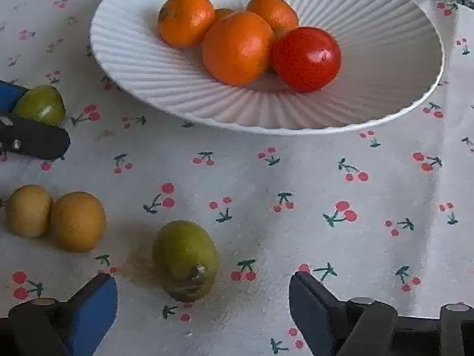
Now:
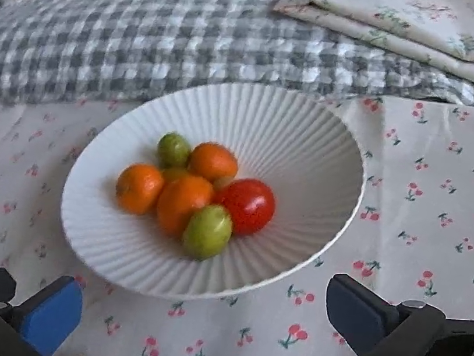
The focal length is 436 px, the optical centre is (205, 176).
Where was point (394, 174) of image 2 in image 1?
[460, 81]
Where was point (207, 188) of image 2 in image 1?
[265, 29]
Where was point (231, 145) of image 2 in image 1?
[293, 5]
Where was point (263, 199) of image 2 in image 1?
[329, 54]
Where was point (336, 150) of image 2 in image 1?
[412, 32]
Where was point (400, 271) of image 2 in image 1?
[462, 175]
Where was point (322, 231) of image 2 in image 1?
[394, 99]
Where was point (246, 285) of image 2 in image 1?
[302, 128]
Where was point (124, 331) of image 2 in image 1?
[137, 171]
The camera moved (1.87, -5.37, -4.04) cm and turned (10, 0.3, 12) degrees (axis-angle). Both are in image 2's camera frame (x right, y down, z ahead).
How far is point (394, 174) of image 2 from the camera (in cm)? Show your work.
Match in image 1: (460, 81)
Lens distortion: too large to triangulate
Depth ~ 31.5 cm
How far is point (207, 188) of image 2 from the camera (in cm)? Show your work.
Match in image 1: (265, 29)
Lens distortion: too large to triangulate
Depth ~ 28.1 cm
